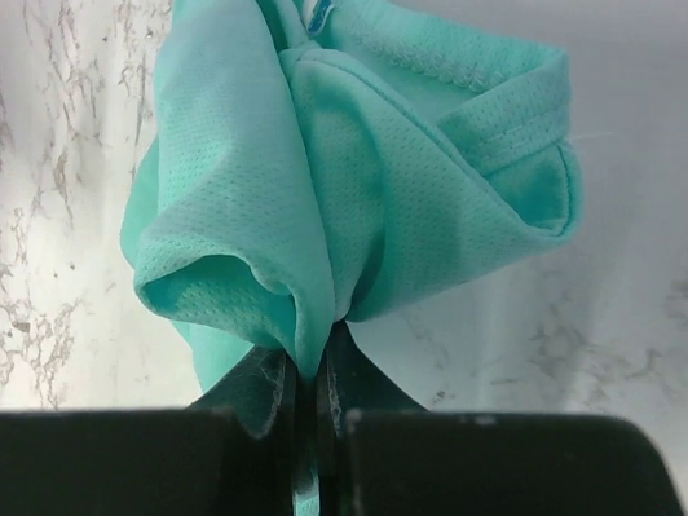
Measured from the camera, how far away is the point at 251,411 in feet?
0.25

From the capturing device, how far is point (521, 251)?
14.4 centimetres

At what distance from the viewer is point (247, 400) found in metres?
0.08

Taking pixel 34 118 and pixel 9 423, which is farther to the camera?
pixel 34 118

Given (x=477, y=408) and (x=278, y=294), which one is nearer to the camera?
(x=278, y=294)

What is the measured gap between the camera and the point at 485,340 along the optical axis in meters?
0.21

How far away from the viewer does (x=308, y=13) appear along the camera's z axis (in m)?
0.19

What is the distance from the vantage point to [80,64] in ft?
0.97

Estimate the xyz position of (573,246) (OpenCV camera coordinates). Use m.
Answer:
(0.083, -0.004, 0.187)

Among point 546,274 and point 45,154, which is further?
point 45,154

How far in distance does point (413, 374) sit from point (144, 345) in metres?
0.18

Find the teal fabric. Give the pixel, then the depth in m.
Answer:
(331, 181), 0.133 m

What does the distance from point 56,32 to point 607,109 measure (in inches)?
12.30

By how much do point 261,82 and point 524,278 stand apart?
125 mm

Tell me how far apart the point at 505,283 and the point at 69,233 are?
0.28 metres

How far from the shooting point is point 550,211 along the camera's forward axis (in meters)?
0.15

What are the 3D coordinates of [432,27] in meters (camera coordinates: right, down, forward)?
(0.030, -0.078, 0.170)

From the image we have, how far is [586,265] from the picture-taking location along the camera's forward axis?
187mm
